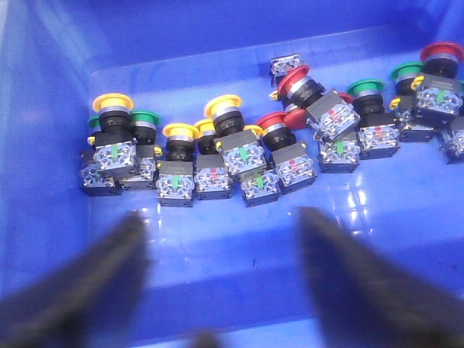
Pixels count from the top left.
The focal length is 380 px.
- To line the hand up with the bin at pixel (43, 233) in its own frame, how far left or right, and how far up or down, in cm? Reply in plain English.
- Shift 12.7 centimeters to the left and 8.5 centimeters down.
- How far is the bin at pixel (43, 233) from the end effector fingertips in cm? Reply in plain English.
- 21.1 centimeters.
